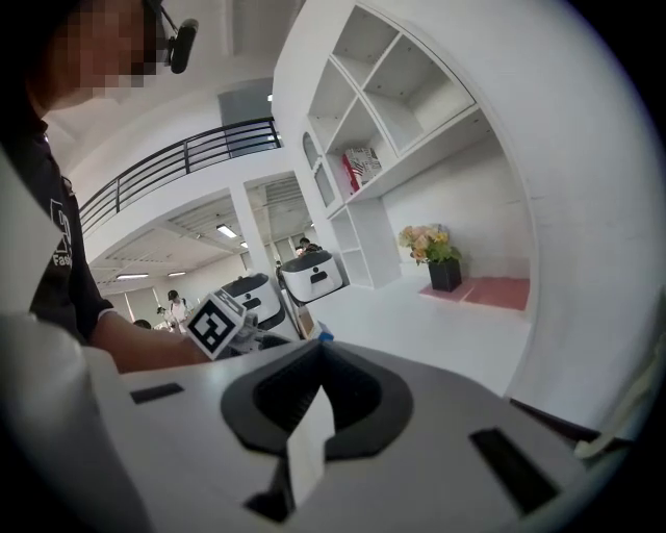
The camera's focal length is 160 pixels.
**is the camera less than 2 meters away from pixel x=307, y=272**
Yes.

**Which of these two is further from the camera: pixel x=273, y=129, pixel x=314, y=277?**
Pixel x=273, y=129.

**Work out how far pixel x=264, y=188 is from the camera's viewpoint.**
2.53 meters.

